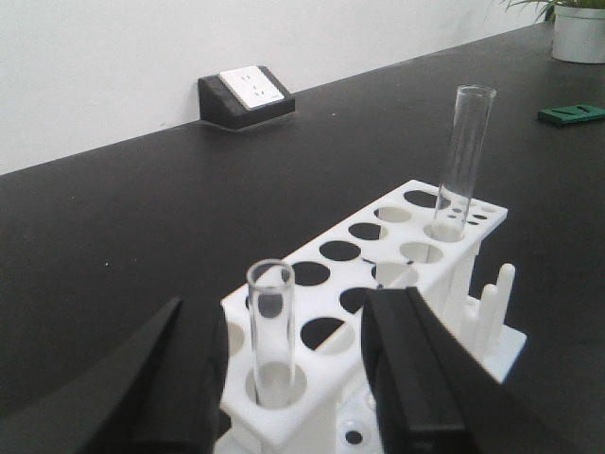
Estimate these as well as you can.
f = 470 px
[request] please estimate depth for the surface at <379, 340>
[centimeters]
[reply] 9.5 cm
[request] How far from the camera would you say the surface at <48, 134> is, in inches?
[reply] 24.0 in
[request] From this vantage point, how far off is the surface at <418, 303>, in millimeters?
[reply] 105 mm
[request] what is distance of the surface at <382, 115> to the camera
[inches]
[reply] 31.6 in
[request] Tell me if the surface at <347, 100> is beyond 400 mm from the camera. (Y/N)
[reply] Y
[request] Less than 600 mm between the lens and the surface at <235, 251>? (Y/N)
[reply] Y
